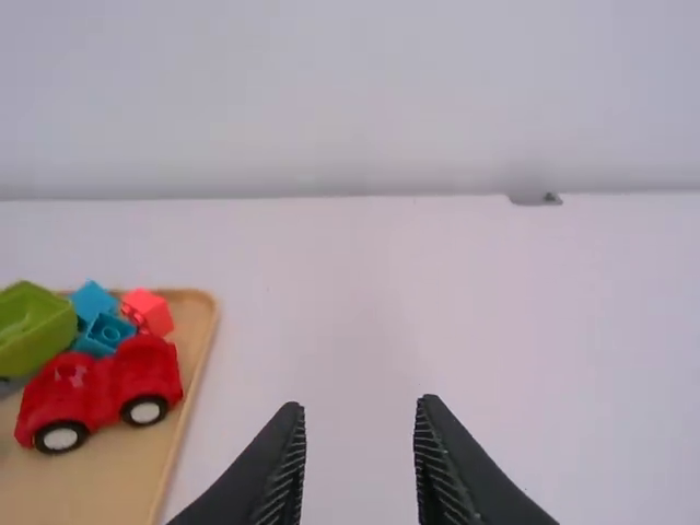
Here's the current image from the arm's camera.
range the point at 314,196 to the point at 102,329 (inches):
12.8
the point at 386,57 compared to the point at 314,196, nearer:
point at 386,57
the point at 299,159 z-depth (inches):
21.5
